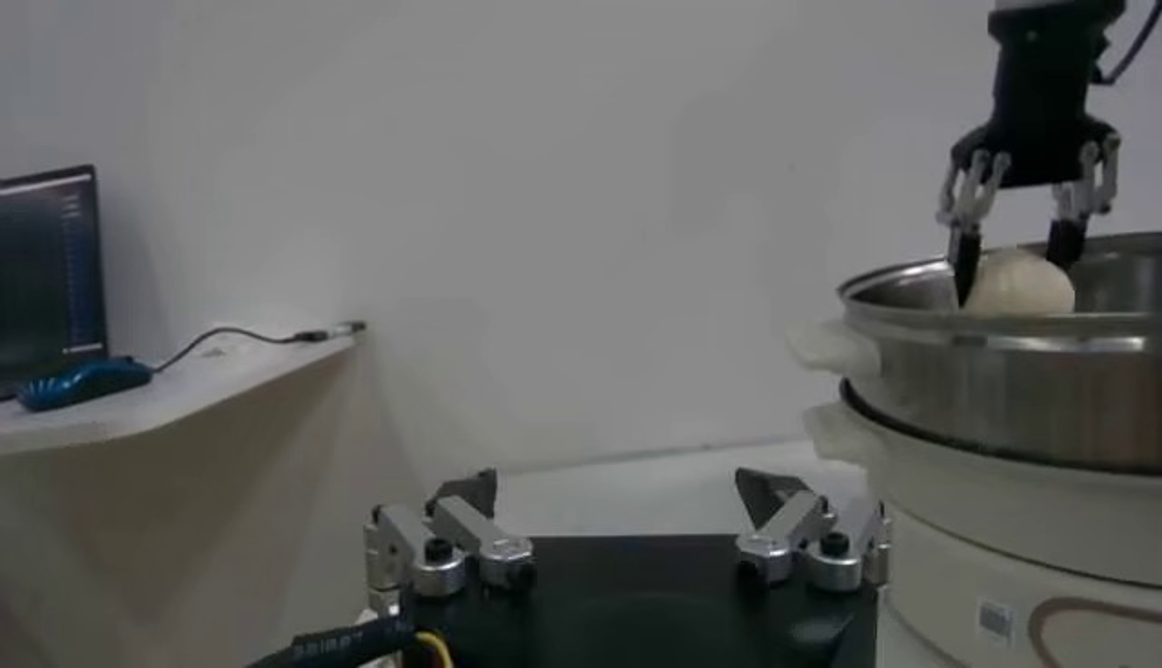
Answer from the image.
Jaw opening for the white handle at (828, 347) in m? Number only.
0.051
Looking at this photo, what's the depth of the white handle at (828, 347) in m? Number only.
0.372
